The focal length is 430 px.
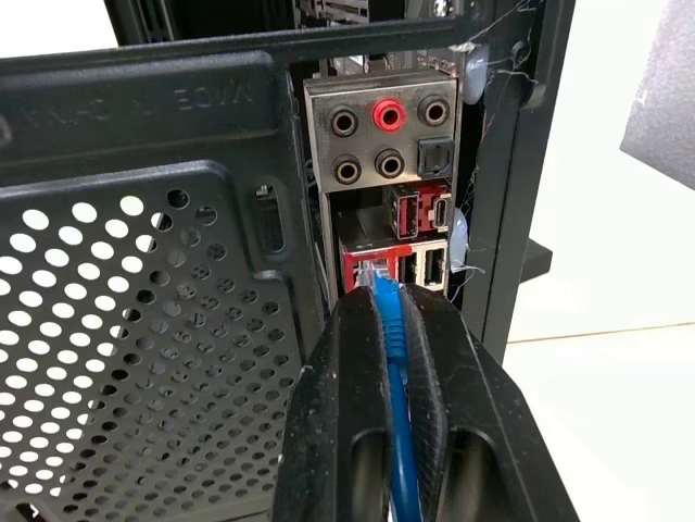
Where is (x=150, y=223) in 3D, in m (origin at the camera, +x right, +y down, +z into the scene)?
(-0.050, -0.010, 0.112)

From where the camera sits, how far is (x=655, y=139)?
540 mm

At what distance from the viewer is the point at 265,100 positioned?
0.102 m

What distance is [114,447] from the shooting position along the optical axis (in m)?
0.154

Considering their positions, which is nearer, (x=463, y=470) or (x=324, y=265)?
(x=463, y=470)

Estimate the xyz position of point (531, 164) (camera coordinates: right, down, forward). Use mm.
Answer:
(57, -29, 128)

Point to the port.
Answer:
[367, 268]

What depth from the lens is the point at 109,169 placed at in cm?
10.4

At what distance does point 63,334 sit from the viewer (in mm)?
126

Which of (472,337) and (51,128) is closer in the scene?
(472,337)

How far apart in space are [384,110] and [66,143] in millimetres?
76

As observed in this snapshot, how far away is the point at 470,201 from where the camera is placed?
0.132m

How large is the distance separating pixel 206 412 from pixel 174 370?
2.3 centimetres

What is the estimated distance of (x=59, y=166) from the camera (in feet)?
0.331

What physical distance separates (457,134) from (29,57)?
0.102 metres

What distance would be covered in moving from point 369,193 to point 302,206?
2.7 cm

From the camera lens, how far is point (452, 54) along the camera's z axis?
0.111m

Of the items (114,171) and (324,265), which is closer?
(114,171)
